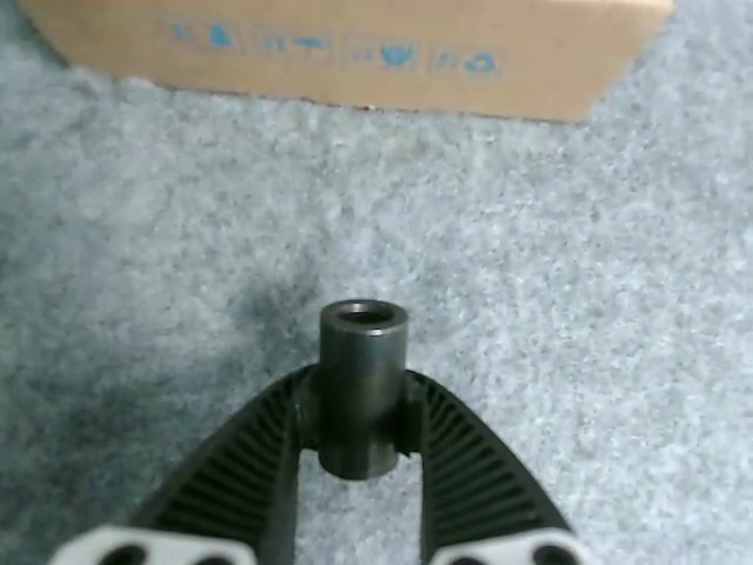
Operator: If you guide a person facing the camera toward the cardboard box at (x=500, y=58) by clock directions, with 12 straight ahead, is it closer to 9 o'clock or 3 o'clock?
A) 3 o'clock B) 9 o'clock
Robot: B) 9 o'clock
Operator: To slip past the cardboard box at (x=500, y=58) without contact, should the gripper travel along the left or right part of the frame?
A) left B) right
Robot: A) left
